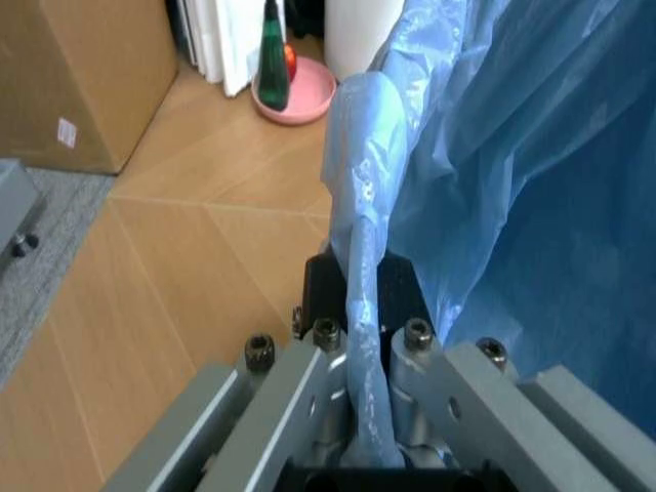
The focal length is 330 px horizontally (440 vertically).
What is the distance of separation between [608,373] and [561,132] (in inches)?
4.27

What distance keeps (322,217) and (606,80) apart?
0.513m

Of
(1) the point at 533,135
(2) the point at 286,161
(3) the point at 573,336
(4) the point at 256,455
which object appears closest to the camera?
(4) the point at 256,455

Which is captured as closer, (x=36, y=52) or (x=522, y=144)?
(x=522, y=144)

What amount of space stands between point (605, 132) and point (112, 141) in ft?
2.472

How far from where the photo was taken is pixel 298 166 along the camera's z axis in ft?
2.361

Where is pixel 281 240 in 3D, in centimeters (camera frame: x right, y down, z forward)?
(-8.4, -0.9, 61.9)

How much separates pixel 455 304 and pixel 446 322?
12 mm

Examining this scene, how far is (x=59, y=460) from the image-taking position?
0.423m

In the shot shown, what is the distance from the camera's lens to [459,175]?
0.203 meters

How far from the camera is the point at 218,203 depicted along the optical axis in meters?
0.656

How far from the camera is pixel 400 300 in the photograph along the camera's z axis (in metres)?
0.109

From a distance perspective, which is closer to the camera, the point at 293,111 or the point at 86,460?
the point at 86,460

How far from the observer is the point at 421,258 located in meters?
0.235

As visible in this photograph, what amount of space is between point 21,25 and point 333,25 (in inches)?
23.87

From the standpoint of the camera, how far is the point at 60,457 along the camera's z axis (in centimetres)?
42.4

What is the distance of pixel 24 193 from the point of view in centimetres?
56.4

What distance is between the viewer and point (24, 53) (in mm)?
532

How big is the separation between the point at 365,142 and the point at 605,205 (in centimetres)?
16.0

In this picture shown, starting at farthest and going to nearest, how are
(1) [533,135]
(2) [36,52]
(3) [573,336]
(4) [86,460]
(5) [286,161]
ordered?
(5) [286,161] → (2) [36,52] → (4) [86,460] → (3) [573,336] → (1) [533,135]

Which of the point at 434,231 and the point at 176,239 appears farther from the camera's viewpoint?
the point at 176,239

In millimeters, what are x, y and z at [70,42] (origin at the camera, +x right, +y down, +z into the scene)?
(-420, -251, 536)

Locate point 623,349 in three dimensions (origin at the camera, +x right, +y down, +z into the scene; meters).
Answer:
(0.166, 0.043, 0.184)
